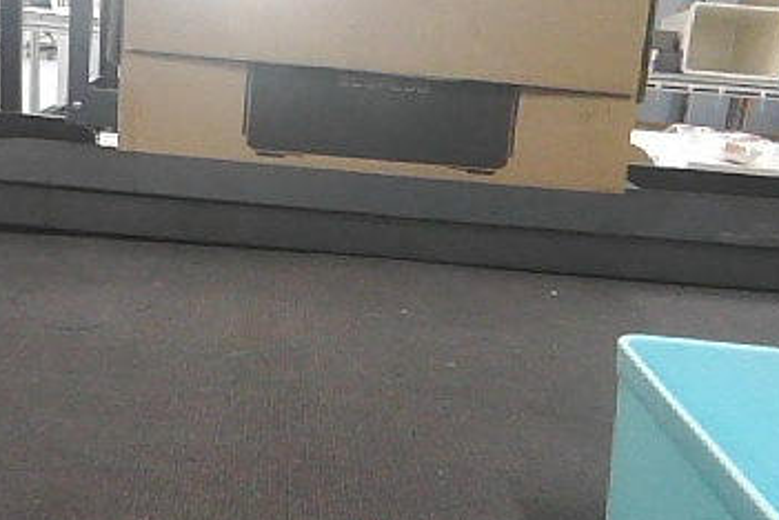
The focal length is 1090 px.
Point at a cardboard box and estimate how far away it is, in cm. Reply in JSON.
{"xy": [371, 43], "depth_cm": 94.2}
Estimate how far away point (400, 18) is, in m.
0.938
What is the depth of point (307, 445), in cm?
57.7
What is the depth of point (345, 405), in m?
0.633
